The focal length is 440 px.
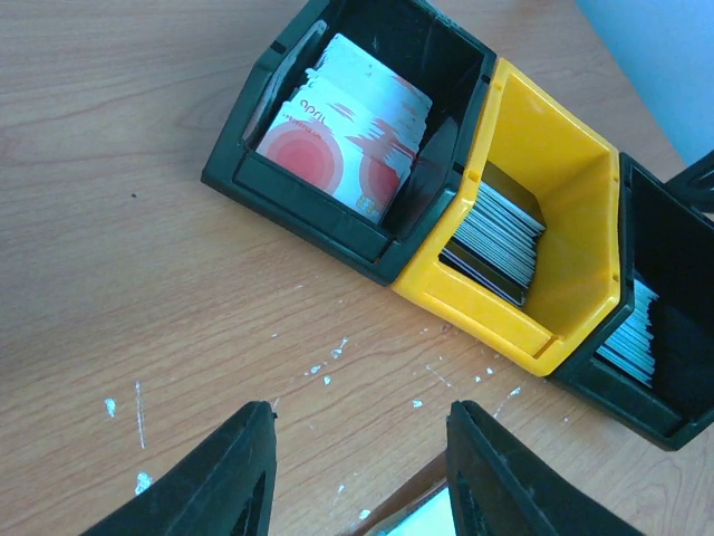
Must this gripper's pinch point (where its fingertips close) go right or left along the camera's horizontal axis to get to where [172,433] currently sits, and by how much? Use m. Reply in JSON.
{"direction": "left", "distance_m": 0.086}

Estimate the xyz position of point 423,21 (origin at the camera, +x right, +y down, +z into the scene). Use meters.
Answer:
(0.047, -0.166, 0.291)

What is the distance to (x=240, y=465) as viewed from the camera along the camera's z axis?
0.074 m

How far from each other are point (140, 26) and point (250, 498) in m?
0.306

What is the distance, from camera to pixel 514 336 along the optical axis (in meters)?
0.268

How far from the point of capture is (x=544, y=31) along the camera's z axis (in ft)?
1.730

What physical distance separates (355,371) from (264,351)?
0.178ft

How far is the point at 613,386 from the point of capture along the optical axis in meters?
0.279

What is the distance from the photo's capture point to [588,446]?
0.310m

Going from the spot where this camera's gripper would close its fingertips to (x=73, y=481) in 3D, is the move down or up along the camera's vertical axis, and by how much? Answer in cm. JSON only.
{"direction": "down", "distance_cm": 5.4}

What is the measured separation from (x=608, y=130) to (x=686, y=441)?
0.357 meters

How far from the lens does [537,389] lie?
1.014ft

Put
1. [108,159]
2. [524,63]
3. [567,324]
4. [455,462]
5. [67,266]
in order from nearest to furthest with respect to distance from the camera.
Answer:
[455,462]
[67,266]
[108,159]
[567,324]
[524,63]

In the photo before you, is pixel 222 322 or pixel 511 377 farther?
pixel 511 377

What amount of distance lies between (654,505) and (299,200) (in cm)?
33.5

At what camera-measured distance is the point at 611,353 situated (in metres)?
0.311

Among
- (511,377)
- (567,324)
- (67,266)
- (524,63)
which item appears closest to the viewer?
(67,266)

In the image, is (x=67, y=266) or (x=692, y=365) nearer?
(x=67, y=266)

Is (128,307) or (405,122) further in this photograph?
(405,122)

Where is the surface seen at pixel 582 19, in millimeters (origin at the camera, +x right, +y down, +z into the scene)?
(315, -342, 592)

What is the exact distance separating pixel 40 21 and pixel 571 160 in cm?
37.4

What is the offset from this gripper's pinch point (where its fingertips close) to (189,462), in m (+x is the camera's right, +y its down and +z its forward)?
(-0.026, -0.005, -0.029)

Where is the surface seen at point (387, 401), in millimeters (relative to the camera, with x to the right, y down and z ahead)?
(20, 77, 256)

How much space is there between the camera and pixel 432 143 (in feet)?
0.958

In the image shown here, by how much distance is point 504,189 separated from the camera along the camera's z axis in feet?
1.167

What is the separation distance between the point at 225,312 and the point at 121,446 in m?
0.078

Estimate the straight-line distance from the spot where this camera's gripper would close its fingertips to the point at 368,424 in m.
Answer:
0.159
